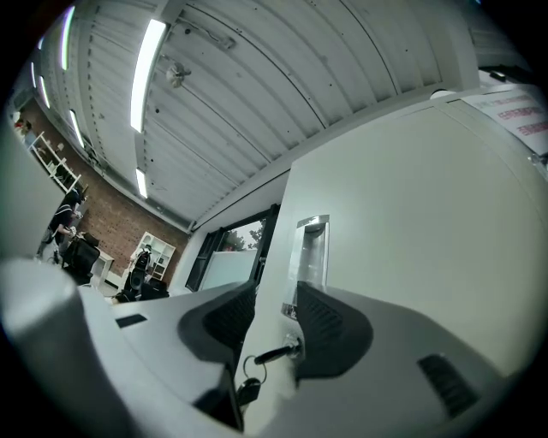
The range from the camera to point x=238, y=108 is 40.1 inches.
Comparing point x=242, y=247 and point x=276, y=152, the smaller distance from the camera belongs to point x=276, y=152.
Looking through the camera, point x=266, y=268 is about 6.4 inches away.
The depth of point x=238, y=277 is 59.3 inches.
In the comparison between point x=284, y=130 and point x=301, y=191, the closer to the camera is point x=301, y=191.
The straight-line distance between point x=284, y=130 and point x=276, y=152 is 11.1 inches.
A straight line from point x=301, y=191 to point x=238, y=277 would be 63.2 inches long.
